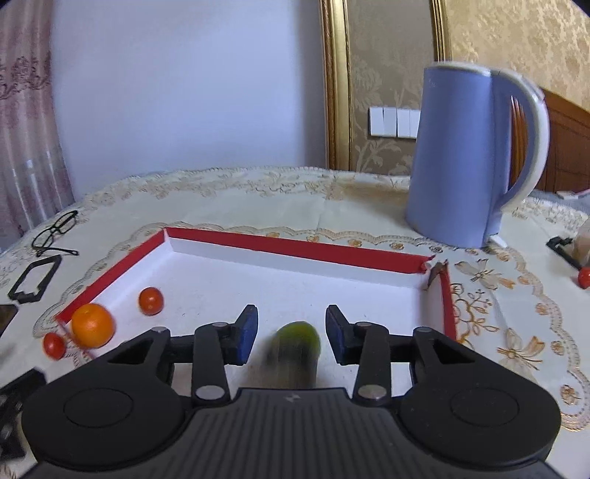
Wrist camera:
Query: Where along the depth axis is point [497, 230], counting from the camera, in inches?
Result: 11.5 inches
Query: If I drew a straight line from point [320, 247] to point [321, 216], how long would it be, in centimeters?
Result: 14.3 centimeters
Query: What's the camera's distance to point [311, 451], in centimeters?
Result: 4.0 centimeters
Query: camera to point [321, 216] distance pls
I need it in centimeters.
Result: 40.7 centimeters
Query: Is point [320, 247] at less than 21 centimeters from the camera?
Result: No
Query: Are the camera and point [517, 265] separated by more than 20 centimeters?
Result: Yes
